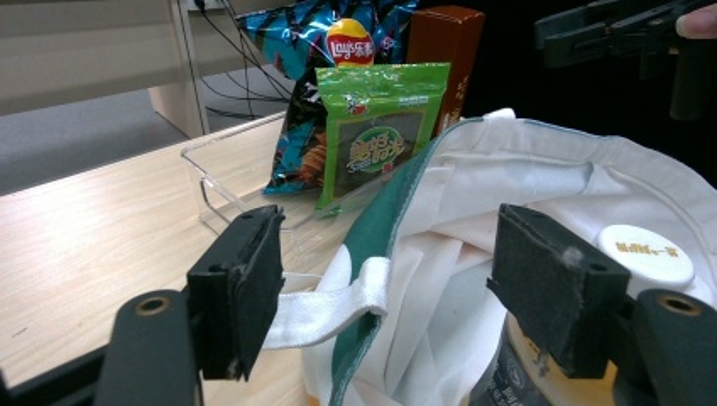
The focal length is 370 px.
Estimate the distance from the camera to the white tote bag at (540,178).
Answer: 0.298 m
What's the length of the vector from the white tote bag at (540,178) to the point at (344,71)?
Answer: 0.181 m
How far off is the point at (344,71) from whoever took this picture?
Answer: 0.295 m
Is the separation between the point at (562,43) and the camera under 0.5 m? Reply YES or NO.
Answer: YES
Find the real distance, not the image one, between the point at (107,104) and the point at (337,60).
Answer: 2.258 m
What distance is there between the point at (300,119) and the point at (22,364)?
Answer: 0.276 m
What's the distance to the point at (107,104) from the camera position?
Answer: 2.046 m
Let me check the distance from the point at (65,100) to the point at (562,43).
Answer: 1.568 m
